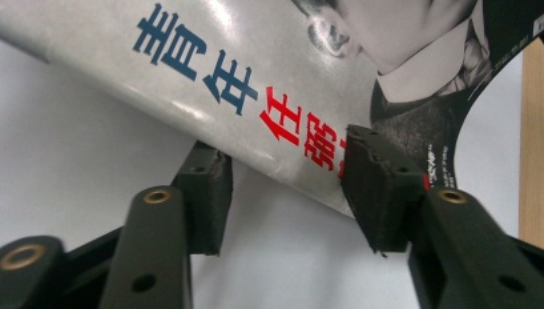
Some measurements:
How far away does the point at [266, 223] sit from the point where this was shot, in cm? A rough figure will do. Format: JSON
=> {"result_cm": 14}
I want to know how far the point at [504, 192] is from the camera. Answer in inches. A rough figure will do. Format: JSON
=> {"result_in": 7}
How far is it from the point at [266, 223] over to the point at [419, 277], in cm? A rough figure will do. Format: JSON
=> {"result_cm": 8}
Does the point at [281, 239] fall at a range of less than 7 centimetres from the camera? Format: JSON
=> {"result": false}
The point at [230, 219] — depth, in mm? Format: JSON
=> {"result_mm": 133}
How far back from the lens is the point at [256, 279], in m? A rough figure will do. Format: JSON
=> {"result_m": 0.12}
